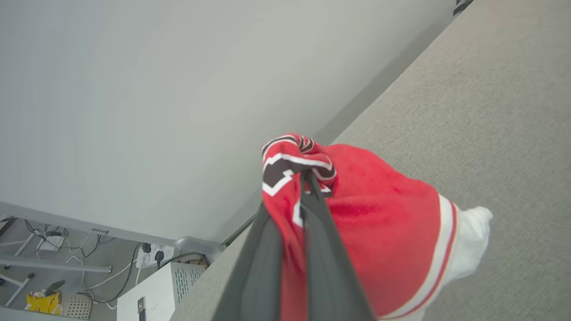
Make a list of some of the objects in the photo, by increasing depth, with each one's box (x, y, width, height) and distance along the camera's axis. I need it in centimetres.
white metal box: [116, 263, 89, 58]; 64.1 cm
white perforated basket: [61, 292, 31, 27]; 90.0 cm
white power strip: [136, 243, 38, 25]; 92.0 cm
white power strip: [36, 236, 28, 15]; 134.0 cm

